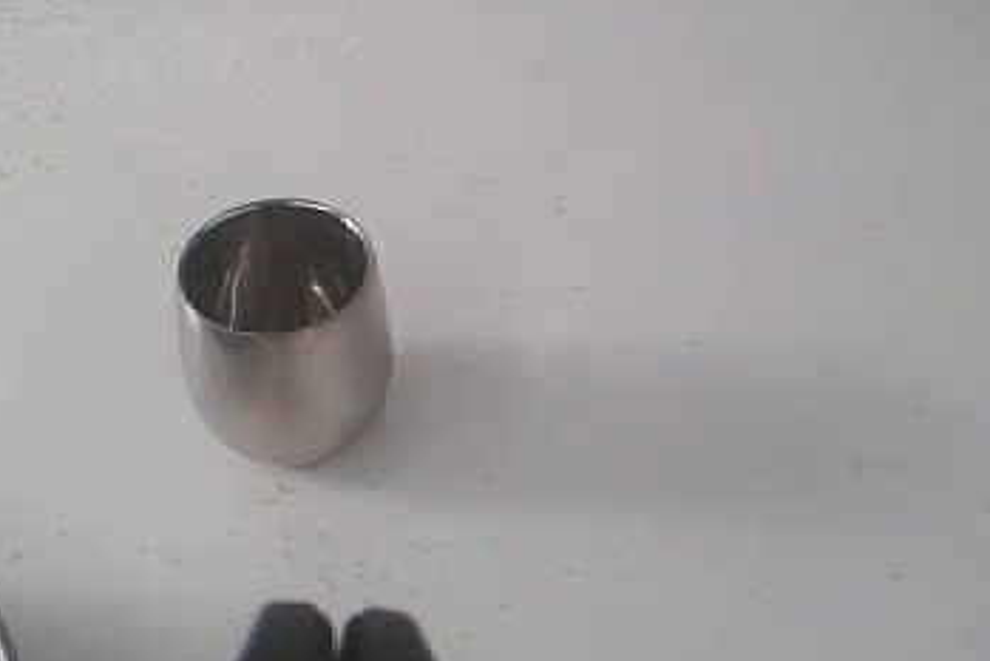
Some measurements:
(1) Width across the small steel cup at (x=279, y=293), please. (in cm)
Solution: 7.0
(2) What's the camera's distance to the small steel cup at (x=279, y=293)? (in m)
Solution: 0.503
